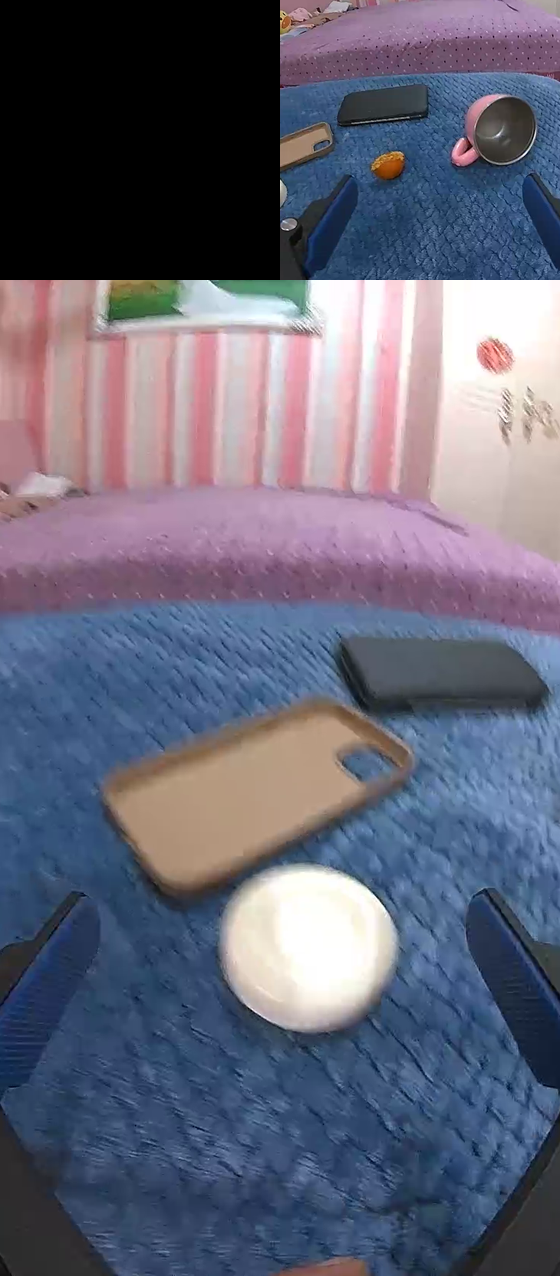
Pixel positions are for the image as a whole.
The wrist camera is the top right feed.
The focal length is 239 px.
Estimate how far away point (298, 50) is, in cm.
106.9
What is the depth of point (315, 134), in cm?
34.8
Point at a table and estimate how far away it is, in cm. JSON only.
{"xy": [457, 262], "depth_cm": 17.2}
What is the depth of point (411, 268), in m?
0.170
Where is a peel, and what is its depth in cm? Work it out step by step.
Pixel: (388, 164)
Edge pixels: (370, 167), (404, 164)
Apparent size = sqrt((404 - 370)^2 + (167 - 164)^2) = 34 px
Physical size ≈ 4.0 cm
Depth = focal length * physical size / apparent size = 239 * 4.0 / 34 = 28.1 cm
